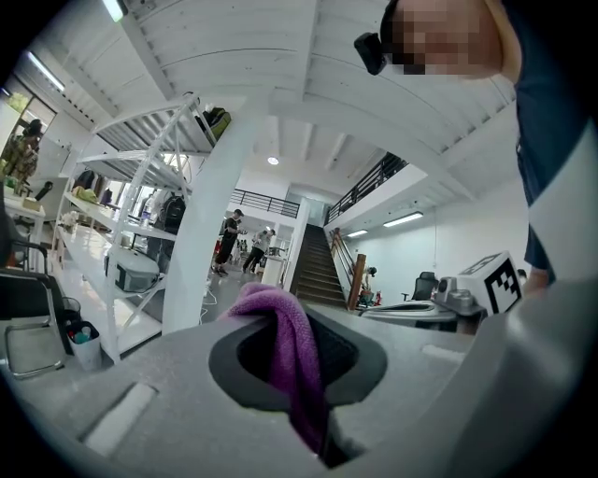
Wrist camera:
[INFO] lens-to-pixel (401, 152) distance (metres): 1.35
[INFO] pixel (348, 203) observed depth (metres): 5.09
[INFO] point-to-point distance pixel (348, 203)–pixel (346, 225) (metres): 0.91
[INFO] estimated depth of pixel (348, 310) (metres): 2.80
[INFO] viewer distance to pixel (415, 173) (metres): 1.74
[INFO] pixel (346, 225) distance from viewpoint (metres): 4.89
